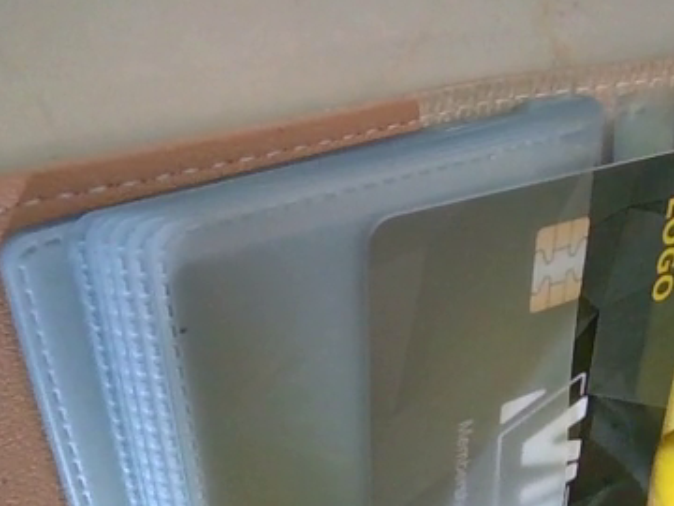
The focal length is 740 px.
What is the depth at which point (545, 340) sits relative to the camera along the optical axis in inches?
3.63

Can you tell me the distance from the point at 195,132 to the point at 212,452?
0.03 meters

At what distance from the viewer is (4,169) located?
2.73 inches

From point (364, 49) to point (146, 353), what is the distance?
1.62 inches

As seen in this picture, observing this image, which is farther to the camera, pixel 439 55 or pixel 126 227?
pixel 439 55

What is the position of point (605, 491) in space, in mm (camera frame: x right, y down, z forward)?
(42, 37, 112)

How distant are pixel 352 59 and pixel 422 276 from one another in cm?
2.5

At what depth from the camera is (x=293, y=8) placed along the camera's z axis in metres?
0.08

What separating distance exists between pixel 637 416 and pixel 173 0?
87mm

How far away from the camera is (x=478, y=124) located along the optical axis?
8.9 cm

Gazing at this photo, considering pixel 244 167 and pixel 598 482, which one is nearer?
pixel 244 167

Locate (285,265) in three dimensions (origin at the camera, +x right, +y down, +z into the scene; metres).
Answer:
(-0.005, 0.001, 0.070)

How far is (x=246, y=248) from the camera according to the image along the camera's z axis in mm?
68

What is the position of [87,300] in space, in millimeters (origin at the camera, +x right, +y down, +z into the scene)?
(-23, 4, 67)

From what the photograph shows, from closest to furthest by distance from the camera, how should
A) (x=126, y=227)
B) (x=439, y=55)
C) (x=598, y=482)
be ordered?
1. (x=126, y=227)
2. (x=439, y=55)
3. (x=598, y=482)

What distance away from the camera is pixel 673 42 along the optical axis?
10.7cm

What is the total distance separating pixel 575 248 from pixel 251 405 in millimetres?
44

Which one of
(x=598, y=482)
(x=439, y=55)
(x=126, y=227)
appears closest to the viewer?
(x=126, y=227)

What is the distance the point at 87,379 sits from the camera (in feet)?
0.23

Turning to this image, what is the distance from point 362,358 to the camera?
0.08 metres

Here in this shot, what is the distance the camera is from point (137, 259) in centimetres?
6.4

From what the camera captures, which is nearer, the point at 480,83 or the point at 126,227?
the point at 126,227

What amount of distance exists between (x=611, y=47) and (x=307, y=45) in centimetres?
4.6
